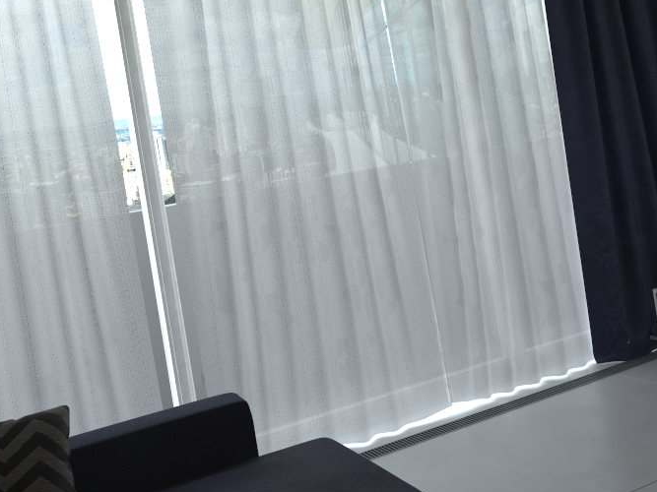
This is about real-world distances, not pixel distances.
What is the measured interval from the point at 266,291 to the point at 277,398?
46cm

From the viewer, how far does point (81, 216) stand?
3.54 m

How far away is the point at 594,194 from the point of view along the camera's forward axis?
14.6ft

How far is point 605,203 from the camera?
14.7 feet

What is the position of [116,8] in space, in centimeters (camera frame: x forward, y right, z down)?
(366, -89, -100)

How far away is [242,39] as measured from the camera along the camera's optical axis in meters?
3.72

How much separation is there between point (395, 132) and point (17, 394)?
6.29ft

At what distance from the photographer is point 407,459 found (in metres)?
3.73

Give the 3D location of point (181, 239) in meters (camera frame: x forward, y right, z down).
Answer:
(3.89, -0.64, -0.03)

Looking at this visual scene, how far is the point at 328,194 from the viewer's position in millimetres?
3872

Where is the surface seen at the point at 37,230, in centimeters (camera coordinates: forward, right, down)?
(353, -113, -7)

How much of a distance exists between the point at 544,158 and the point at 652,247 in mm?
835

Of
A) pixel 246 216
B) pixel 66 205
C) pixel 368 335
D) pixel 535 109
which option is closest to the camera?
pixel 66 205

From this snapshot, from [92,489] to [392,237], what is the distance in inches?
67.6

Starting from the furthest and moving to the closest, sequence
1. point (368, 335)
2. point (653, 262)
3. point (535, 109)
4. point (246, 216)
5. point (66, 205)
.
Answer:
point (653, 262), point (535, 109), point (368, 335), point (246, 216), point (66, 205)

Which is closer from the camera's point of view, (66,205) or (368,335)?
(66,205)

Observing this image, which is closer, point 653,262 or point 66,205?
point 66,205

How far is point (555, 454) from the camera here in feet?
11.4

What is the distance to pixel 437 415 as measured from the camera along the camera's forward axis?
421cm

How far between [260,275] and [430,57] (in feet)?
4.23

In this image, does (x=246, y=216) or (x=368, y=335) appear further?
(x=368, y=335)

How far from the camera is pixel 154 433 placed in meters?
3.06

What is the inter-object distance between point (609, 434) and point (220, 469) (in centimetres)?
156
